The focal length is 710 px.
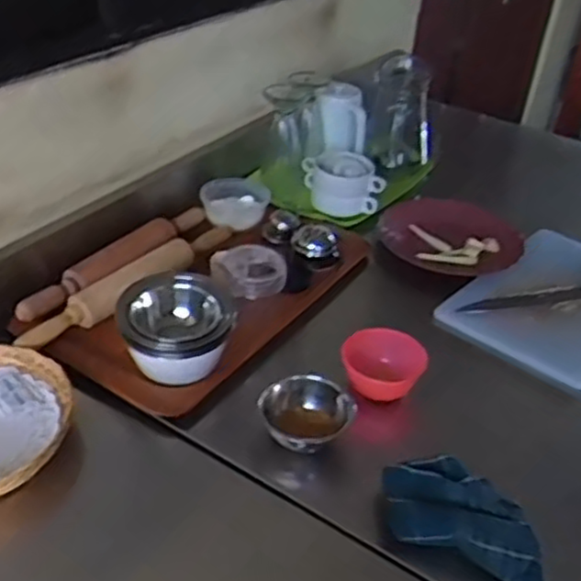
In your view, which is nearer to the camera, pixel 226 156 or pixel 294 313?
pixel 294 313

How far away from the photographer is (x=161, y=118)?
1135 millimetres

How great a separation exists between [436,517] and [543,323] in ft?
1.55

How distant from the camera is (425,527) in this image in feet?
2.34

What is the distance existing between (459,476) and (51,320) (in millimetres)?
535

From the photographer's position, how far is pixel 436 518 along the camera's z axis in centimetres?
71.9

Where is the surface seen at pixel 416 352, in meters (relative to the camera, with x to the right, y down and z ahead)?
(0.157, 0.079, 0.897)

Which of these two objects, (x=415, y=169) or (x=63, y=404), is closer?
(x=63, y=404)

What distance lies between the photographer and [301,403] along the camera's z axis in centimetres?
85.8

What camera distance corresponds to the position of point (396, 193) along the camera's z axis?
5.070 ft

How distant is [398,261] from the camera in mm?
1168

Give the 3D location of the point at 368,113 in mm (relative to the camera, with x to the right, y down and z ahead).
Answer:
(145, -330, 1359)

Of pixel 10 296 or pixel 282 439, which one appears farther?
pixel 10 296

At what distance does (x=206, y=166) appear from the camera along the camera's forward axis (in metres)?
1.28

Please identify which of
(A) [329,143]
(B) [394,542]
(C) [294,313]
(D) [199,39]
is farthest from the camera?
(A) [329,143]

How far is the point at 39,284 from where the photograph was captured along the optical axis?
997 mm

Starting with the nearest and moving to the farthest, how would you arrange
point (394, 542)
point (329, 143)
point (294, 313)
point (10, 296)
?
point (394, 542) → point (10, 296) → point (294, 313) → point (329, 143)

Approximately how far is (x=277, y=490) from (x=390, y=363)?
0.24 m

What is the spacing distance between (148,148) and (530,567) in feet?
2.52

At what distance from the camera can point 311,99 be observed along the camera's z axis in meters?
1.26

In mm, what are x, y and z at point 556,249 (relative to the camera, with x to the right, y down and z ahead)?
(470, -72, 1289)

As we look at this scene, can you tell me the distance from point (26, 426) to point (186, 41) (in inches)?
27.44
